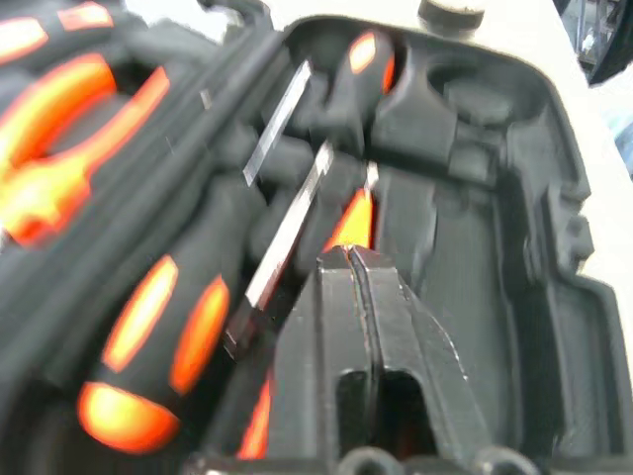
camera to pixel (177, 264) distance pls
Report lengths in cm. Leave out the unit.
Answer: 10.9
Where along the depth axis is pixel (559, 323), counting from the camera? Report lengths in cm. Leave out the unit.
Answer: 11.1
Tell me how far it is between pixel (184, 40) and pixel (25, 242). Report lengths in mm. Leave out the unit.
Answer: 127
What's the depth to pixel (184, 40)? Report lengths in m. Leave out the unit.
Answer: 0.189
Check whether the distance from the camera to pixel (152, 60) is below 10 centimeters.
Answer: no
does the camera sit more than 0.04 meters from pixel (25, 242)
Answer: yes
